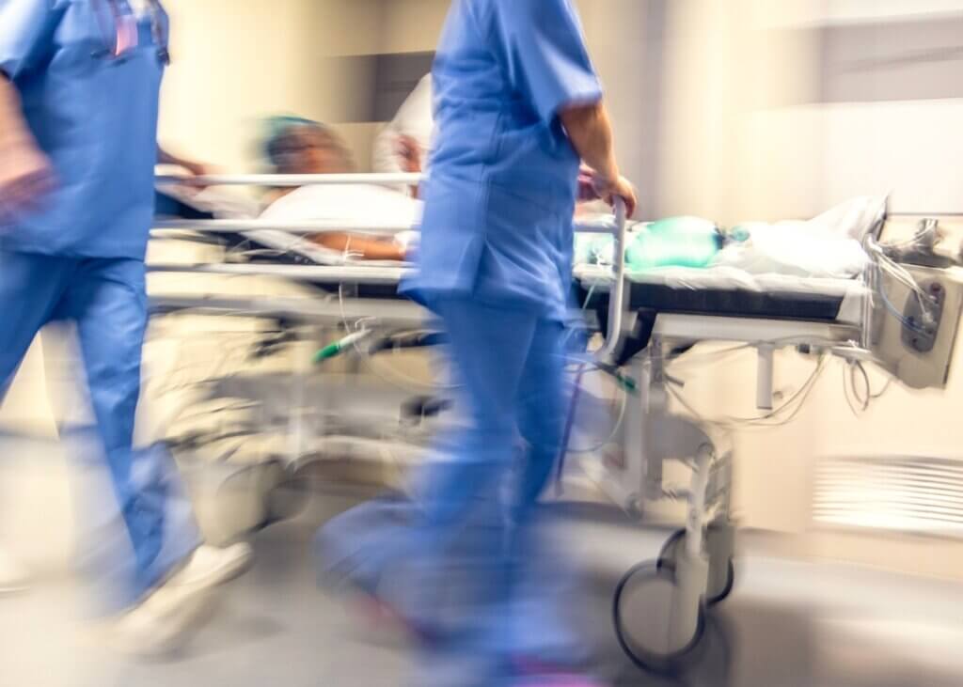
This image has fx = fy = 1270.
1. What is the distance between the camera and the blue scrub pants at (477, 510)?
6.7 feet
2. What is the distance between the camera and the white sneaker at (179, 602)?
7.9 feet
3. What is the distance between the camera and the patient lying on gurney at (749, 244)?
7.9 feet
4. What is the distance between the camera and the gurney wheel at (651, 618)?
8.0 feet
5. What is the distance between the camera and the metal frame of gurney at (325, 282)?
9.0 feet
6. What is the distance between the camera and the spot at (341, 73)?
13.4 feet
7. What's the depth to the spot at (108, 173)?
7.7 feet
8. depth of the spot at (83, 44)
7.5 feet
